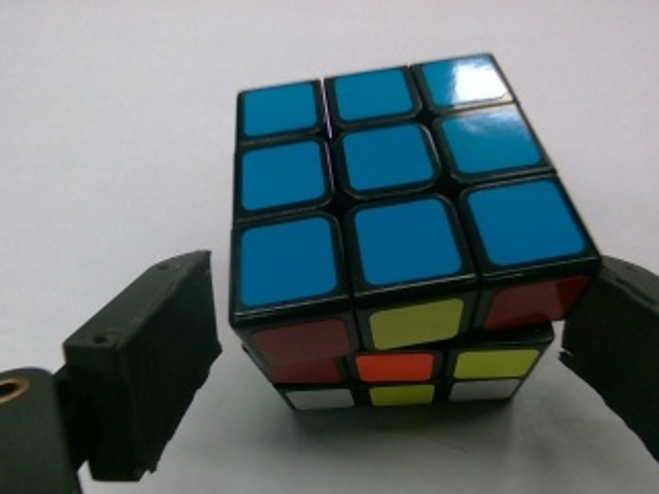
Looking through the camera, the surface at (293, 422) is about 112 millimetres away.
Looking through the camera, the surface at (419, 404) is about 109 millimetres away.
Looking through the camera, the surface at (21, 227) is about 166 millimetres away.
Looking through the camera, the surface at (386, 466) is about 103 millimetres away.
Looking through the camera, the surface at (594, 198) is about 136 millimetres away.
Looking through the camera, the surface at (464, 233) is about 60 millimetres away.
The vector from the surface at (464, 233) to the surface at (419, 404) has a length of 64 millimetres.
